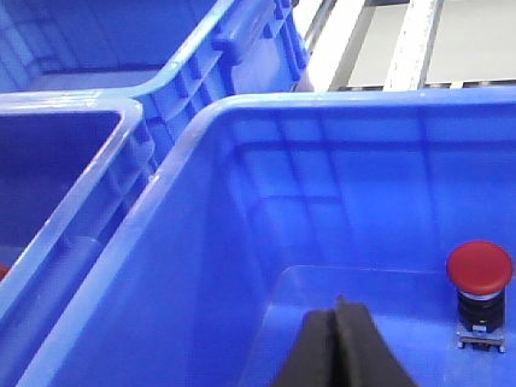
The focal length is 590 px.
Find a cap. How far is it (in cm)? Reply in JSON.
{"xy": [480, 267], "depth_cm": 35.5}
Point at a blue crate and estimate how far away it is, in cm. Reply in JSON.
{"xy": [180, 23], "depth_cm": 74.3}
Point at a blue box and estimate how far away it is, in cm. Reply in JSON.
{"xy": [295, 200], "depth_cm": 43.1}
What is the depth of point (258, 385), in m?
0.41
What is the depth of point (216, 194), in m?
0.39
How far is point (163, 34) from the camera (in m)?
0.76
